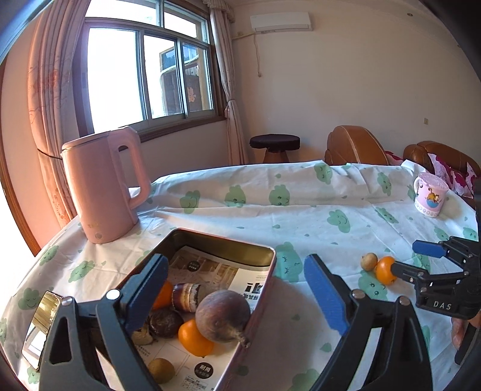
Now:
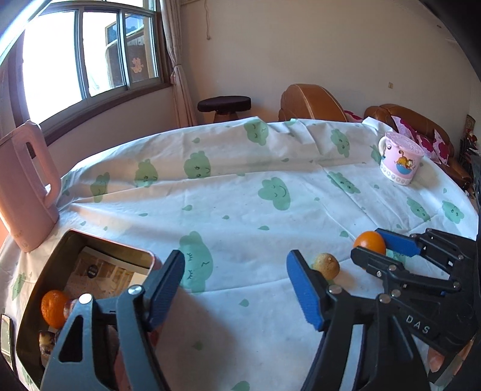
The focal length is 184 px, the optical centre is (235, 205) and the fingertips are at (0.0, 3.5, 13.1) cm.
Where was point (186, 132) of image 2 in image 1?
[269, 168]
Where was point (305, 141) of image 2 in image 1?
[359, 182]
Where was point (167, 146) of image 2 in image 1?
[255, 176]
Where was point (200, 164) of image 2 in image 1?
[282, 195]
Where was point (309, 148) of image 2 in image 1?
[362, 188]
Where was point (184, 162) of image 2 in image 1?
[269, 192]
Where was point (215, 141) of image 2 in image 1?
[293, 178]
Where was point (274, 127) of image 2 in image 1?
[335, 170]
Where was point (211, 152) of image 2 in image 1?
[290, 186]
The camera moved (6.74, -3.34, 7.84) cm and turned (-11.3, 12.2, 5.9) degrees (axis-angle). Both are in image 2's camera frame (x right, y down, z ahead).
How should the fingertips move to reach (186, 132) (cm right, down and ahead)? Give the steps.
In image 1: (269, 168)
Lens distortion: too large to triangulate
Depth ≈ 30.4 cm
Right of the camera ≈ -8.7 cm
Down from the camera ≈ -13.1 cm
Offset = (right, down, depth) − fingertips = (-8.7, -13.1, 30.4) − (0.0, 3.5, 13.1) = (-8.7, -16.6, 17.3) cm
If I closed now, would that point be between the fingertips? no
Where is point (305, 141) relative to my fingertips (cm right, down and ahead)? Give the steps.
In image 1: (359, 182)
Lens distortion: too large to triangulate
Depth ≈ 30.4 cm
Right of the camera ≈ 12.8 cm
Down from the camera ≈ -11.8 cm
Offset = (right, down, depth) − fingertips = (12.8, -11.8, 30.4) − (0.0, 3.5, 13.1) = (12.8, -15.3, 17.3) cm
If I closed now, would that point be between the fingertips? no
